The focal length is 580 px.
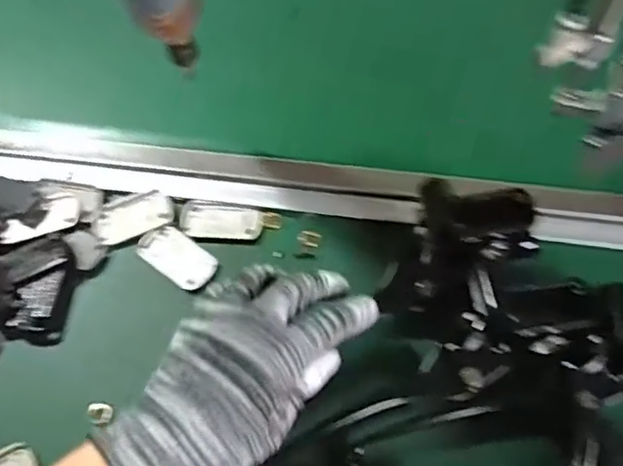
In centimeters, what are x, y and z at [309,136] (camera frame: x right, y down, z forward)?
(-0.2, -9.6, 58.0)

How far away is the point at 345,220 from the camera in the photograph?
403mm

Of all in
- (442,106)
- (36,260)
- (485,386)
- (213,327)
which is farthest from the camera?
(442,106)

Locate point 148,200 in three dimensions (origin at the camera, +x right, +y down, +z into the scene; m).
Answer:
(-0.115, -0.023, 0.412)

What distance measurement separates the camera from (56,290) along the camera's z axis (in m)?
0.384

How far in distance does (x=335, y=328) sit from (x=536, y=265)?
0.149m

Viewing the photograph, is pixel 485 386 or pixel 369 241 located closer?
pixel 485 386

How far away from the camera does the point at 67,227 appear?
15.87 inches

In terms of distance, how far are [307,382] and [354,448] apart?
2.15 inches

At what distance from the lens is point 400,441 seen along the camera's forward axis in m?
0.342

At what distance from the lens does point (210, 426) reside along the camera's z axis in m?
0.281

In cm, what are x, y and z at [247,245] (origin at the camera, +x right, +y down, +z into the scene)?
(-4.5, 0.8, 40.7)

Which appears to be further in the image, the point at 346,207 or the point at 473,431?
the point at 346,207

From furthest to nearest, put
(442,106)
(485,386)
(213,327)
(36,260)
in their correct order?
1. (442,106)
2. (36,260)
3. (485,386)
4. (213,327)

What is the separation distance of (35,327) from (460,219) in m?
0.276

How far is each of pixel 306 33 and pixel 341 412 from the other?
37.1 cm

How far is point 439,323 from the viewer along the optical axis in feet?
1.168

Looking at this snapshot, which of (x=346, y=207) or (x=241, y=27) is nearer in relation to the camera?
(x=346, y=207)

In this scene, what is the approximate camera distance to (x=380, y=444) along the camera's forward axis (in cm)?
34.2

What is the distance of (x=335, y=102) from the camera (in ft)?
1.880

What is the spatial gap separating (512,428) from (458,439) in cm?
3.2

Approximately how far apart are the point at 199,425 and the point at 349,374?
110 mm

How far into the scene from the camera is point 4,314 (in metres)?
0.375
